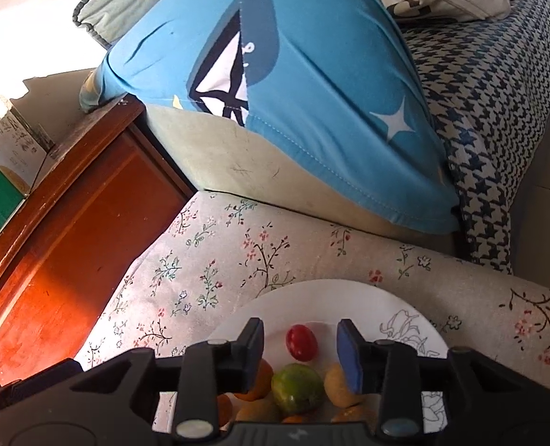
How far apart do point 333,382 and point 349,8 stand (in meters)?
0.194

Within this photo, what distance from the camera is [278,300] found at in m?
0.246

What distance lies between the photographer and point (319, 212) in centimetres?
28.7

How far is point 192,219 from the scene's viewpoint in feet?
1.317

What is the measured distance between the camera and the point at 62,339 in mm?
367

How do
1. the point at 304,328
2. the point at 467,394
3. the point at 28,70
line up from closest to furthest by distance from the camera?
the point at 467,394 < the point at 304,328 < the point at 28,70

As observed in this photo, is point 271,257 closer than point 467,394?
No

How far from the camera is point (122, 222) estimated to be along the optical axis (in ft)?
1.317

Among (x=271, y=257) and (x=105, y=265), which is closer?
(x=271, y=257)

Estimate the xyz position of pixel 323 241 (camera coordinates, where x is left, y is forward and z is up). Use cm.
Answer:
(-3.7, 26.9, -1.4)

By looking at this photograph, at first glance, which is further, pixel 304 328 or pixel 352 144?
pixel 304 328

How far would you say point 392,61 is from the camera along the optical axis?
0.165 metres

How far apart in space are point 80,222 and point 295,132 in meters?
0.291

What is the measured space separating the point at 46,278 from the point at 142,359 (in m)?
0.356

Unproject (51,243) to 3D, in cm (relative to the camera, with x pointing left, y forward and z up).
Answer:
(25.9, 34.4, -1.9)

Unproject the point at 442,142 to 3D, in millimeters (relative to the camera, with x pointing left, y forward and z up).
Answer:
(-116, 220, 58)

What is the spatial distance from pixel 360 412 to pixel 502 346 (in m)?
0.087

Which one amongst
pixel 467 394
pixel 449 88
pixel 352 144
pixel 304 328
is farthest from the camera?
pixel 449 88

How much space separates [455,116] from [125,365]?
279 millimetres

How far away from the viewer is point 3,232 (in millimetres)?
289

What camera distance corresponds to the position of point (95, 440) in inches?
1.86

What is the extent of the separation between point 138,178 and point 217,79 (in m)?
0.227

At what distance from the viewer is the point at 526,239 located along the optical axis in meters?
0.500
